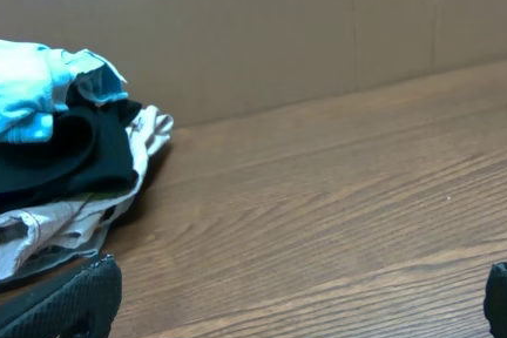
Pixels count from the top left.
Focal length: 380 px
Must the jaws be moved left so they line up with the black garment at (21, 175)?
Yes.
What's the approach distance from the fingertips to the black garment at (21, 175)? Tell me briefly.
6.9 in forward.
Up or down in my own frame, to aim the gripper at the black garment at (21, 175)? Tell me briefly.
Move down.
